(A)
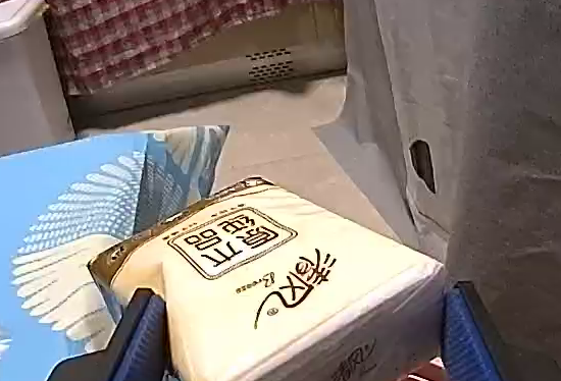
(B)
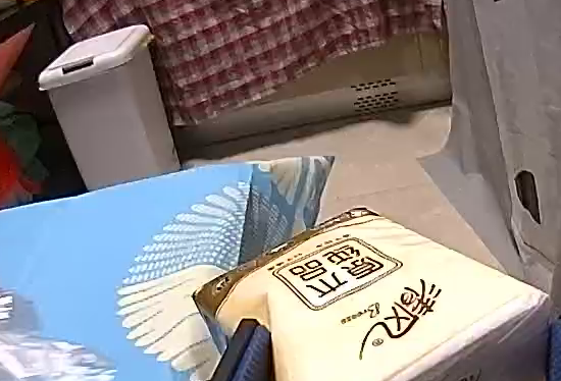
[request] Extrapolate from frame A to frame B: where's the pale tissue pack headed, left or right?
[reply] Right
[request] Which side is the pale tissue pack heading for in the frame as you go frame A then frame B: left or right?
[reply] Right
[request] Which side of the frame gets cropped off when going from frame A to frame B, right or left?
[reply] Right
